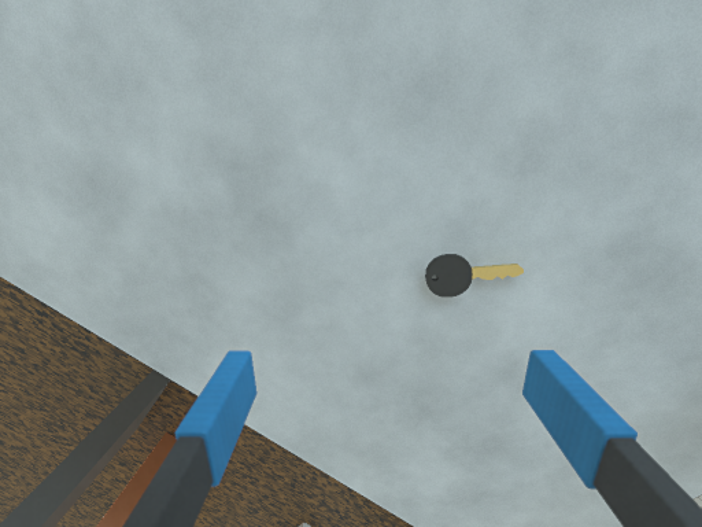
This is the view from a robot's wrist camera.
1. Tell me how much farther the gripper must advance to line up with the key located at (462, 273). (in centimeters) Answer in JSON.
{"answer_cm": 8}
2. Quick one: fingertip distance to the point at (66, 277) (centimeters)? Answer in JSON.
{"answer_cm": 22}
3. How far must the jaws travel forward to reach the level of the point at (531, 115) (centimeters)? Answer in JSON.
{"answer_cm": 8}
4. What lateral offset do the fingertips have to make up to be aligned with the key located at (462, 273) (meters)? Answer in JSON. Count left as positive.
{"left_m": -0.05}
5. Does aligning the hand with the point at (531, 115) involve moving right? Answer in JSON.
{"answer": true}
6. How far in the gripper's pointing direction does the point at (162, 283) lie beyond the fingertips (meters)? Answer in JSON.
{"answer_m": 0.10}
